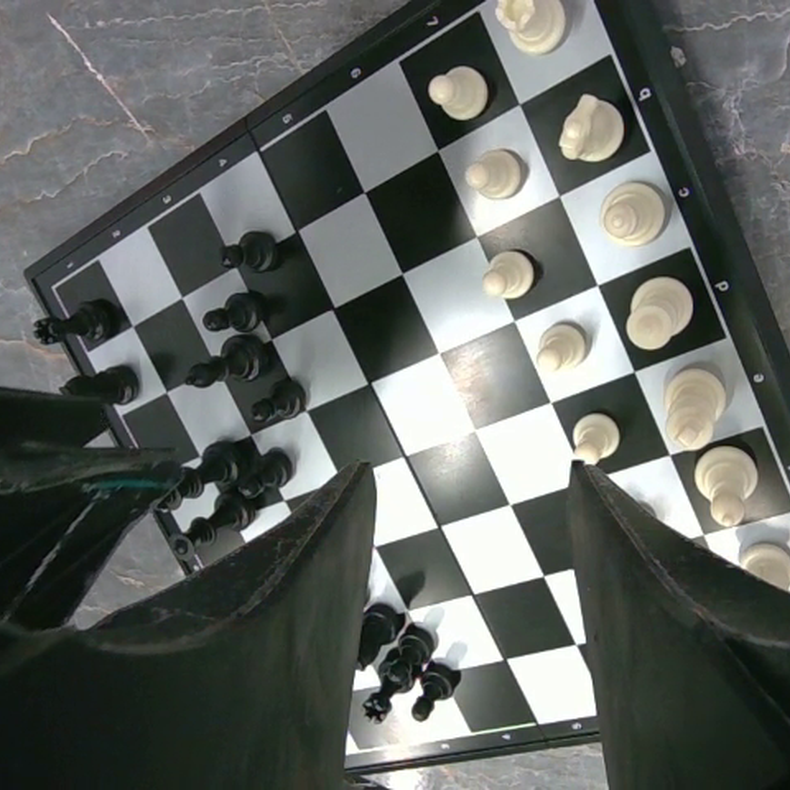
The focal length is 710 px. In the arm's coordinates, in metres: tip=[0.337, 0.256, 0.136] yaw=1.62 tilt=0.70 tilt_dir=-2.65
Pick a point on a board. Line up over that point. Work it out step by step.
Board: at (334, 171)
Spot straight below the gripper: (575, 371)
Error right in the picture ≈ -0.089 m
Error up in the picture ≈ 0.067 m
Picture right, in the arm's axes = (cos(yaw), sin(yaw)) = (cos(1.62), sin(1.62)) = (-0.049, 0.999)
Picture up, in the arm's axes = (-sin(yaw), cos(yaw)) = (-0.999, -0.049)
Move = error right × picture right + error up × picture up = -0.089 × (-0.049, 0.999) + 0.067 × (-0.999, -0.049) = (-0.063, -0.092) m
Target = tip + move = (0.337, 0.256) + (-0.063, -0.092) = (0.274, 0.164) m
Length of the move = √((-0.063)² + (-0.092)²) = 0.112 m
Lined up before the move (within 0.02 m)? 0.112 ≥ 0.02, so no
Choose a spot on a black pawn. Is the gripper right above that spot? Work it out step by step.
Black pawn: at (252, 254)
Spot straight below the gripper: (575, 371)
Error right in the picture ≈ -0.123 m
Error up in the picture ≈ 0.038 m
Picture right, in the arm's axes = (cos(yaw), sin(yaw)) = (cos(1.62), sin(1.62)) = (-0.049, 0.999)
Picture up, in the arm's axes = (-sin(yaw), cos(yaw)) = (-0.999, -0.049)
Move = error right × picture right + error up × picture up = -0.123 × (-0.049, 0.999) + 0.038 × (-0.999, -0.049) = (-0.032, -0.125) m
Target = tip + move = (0.337, 0.256) + (-0.032, -0.125) = (0.305, 0.131) m
Length of the move = √((-0.032)² + (-0.125)²) = 0.129 m
Lined up (within 0.02 m)? 0.129 ≥ 0.02, so no
